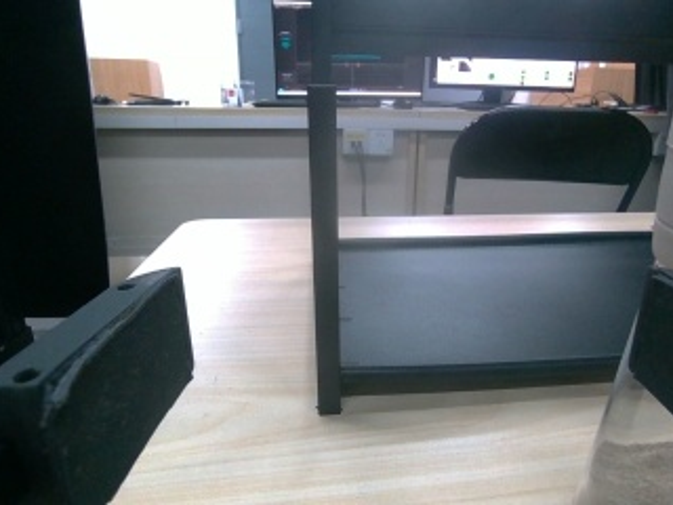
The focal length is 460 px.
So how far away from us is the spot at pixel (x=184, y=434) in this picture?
about 21.3 cm
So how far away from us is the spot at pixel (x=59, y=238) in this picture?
about 128.9 cm
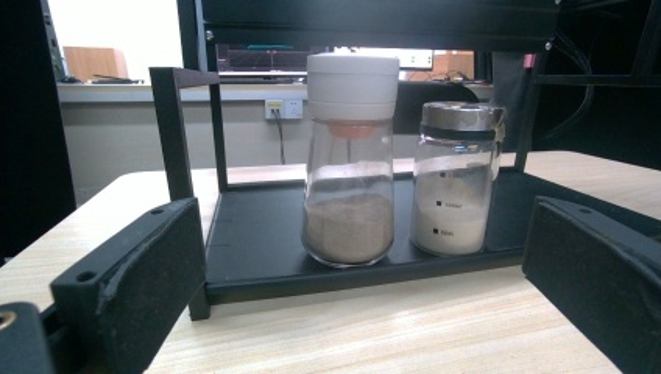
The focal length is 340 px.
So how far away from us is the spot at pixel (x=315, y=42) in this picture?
about 37.1 cm
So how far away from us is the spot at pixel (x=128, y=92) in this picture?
about 142.9 cm
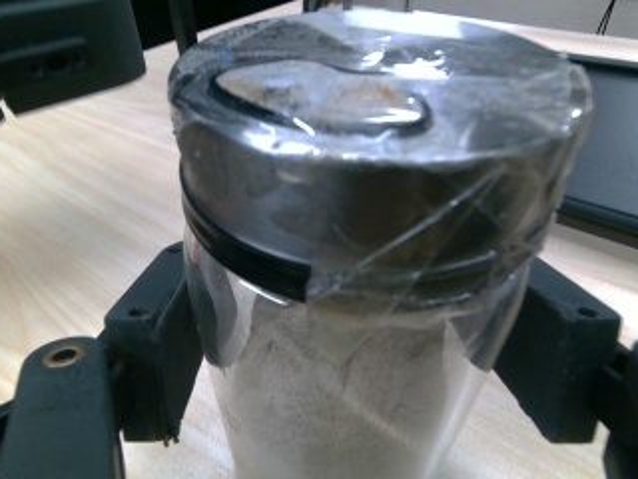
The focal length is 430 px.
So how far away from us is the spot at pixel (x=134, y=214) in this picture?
about 21.7 cm
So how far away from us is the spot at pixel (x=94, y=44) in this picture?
about 11.2 cm
